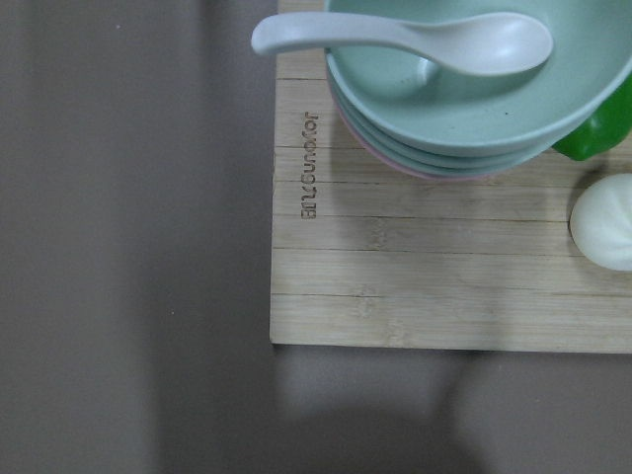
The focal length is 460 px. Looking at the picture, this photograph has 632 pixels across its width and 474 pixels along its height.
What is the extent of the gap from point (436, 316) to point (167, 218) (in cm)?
19.8

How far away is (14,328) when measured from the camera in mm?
326

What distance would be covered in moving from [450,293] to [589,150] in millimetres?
119

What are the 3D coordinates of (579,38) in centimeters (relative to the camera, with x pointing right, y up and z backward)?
(12.6, 9.5, -22.0)

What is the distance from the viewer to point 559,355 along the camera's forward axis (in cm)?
31.6

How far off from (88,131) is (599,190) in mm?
342

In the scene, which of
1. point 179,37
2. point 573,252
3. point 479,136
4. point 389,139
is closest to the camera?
point 389,139

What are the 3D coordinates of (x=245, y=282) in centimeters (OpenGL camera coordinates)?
(-5.1, -3.3, -32.2)

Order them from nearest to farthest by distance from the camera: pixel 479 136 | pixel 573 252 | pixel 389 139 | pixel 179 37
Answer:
pixel 389 139 < pixel 479 136 < pixel 573 252 < pixel 179 37

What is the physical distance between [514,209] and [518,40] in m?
0.112

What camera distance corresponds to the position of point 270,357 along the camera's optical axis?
0.322m

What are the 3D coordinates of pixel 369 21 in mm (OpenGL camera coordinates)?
(24, 97, -207)

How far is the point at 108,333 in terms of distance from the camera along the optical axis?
32.4cm

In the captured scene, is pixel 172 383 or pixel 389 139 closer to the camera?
pixel 389 139

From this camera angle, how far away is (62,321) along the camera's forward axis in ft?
1.066

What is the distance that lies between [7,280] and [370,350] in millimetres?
264

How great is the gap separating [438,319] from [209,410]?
0.172 meters

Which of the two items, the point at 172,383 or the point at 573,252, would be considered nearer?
the point at 573,252

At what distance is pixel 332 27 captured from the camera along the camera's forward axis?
0.662ft

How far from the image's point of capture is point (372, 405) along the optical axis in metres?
0.320

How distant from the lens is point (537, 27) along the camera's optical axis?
9.12 inches

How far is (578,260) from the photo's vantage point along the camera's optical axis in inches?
11.85
